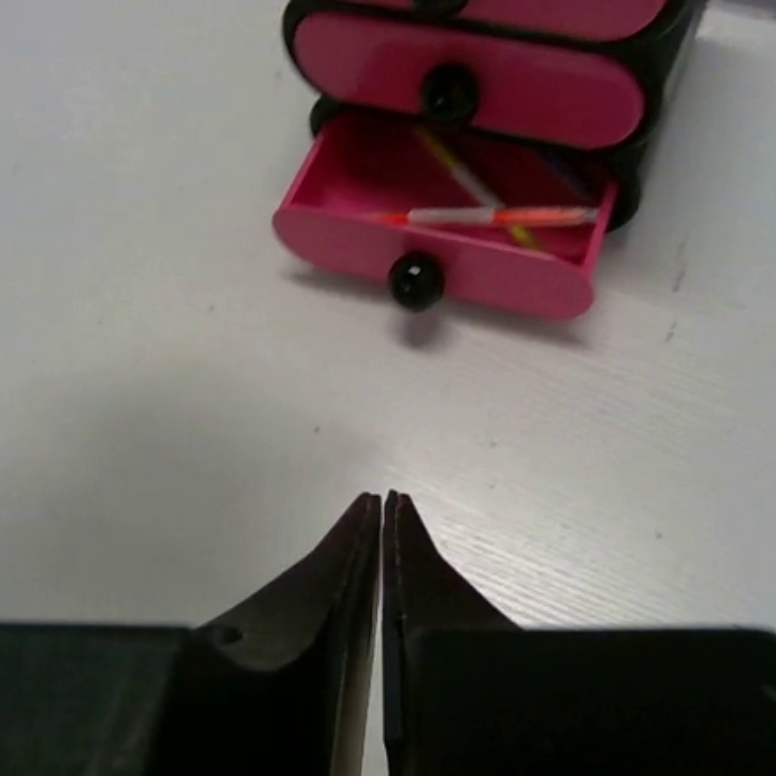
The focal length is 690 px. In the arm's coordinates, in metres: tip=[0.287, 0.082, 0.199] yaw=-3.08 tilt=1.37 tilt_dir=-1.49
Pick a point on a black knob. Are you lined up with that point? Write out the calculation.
Black knob: pixel (415, 274)
Spot straight below the gripper: (444, 658)
Error right in the picture ~ -0.008 m
Error up in the picture ~ 0.180 m
Picture right, in the arm's axes = (cos(yaw), sin(yaw)) = (cos(-3.08), sin(-3.08)) = (-0.998, -0.062)
Picture up, in the arm's axes = (-sin(yaw), cos(yaw)) = (0.062, -0.998)
Move = error right * picture right + error up * picture up = -0.008 * (-0.998, -0.062) + 0.180 * (0.062, -0.998) = (0.019, -0.179) m
Target = tip + move = (0.287, 0.082) + (0.019, -0.179) = (0.306, -0.097) m
Distance to move = sqrt(0.019**2 + (-0.179)**2) = 0.180 m
Lined up (within 0.02 m)? 0.180 >= 0.02, so no
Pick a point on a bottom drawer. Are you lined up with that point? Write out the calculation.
Bottom drawer: pixel (371, 166)
Spot straight below the gripper: (444, 658)
Error right in the picture ~ -0.037 m
Error up in the picture ~ 0.286 m
Picture right, in the arm's axes = (cos(yaw), sin(yaw)) = (cos(-3.08), sin(-3.08)) = (-0.998, -0.062)
Picture up, in the arm's axes = (-sin(yaw), cos(yaw)) = (0.062, -0.998)
Move = error right * picture right + error up * picture up = -0.037 * (-0.998, -0.062) + 0.286 * (0.062, -0.998) = (0.055, -0.283) m
Target = tip + move = (0.287, 0.082) + (0.055, -0.283) = (0.342, -0.201) m
Distance to move = sqrt(0.055**2 + (-0.283)**2) = 0.288 m
Lined up (within 0.02 m)? 0.288 >= 0.02, so no
